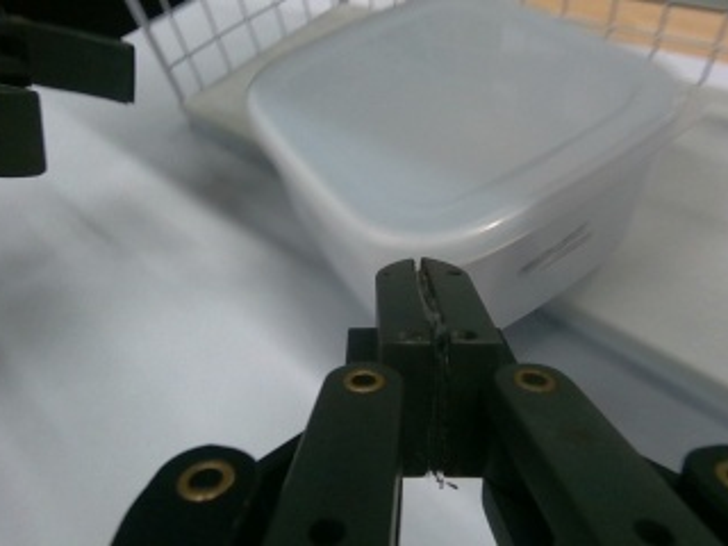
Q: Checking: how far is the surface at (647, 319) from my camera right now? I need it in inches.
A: 6.6 inches.
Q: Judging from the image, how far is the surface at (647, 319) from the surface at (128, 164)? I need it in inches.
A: 11.6 inches.
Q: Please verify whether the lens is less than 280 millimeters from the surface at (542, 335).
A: Yes.
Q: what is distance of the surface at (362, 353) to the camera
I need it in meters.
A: 0.086 meters.
